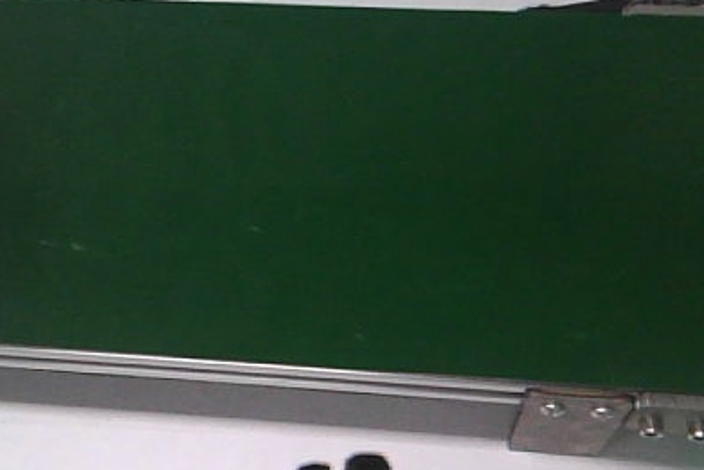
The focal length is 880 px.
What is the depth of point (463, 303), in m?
0.294
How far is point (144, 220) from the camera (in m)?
0.314
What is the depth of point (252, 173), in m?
0.319
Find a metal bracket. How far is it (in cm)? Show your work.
Position in the image: (562, 420)
Edge pixels: (517, 418), (621, 426)
Apparent span = √((621 - 517)² + (426 - 418)²) = 104 px
True span ≈ 3.5 cm
Distance = focal length · true span / apparent span = 880 · 3.5 / 104 = 29.6 cm
